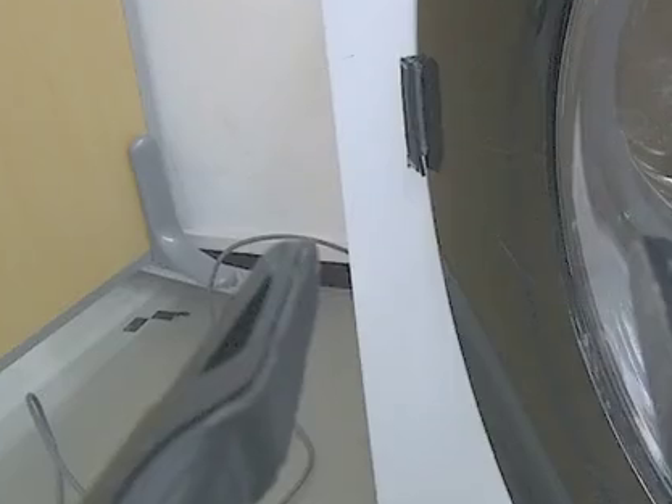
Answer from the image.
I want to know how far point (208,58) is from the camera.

1.089 m or so.

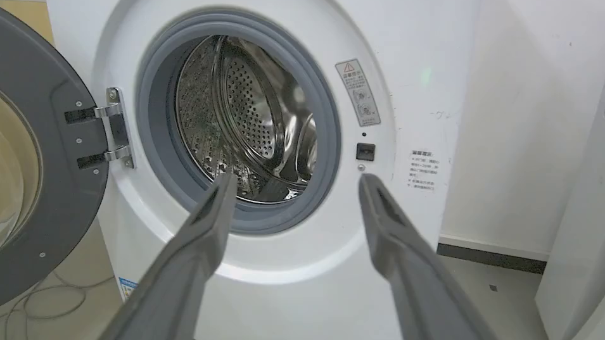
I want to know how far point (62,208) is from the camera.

0.463 m or so.

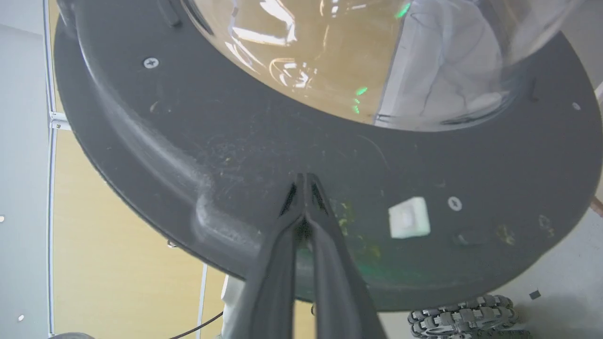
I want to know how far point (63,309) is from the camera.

0.835 m or so.

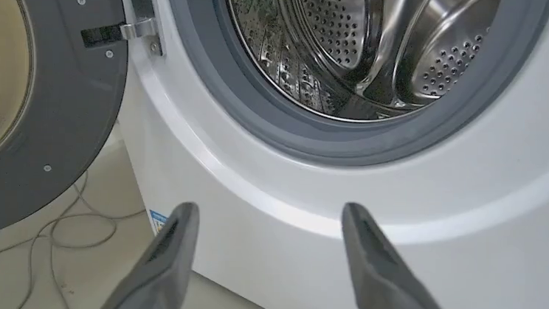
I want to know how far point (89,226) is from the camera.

0.809 m or so.

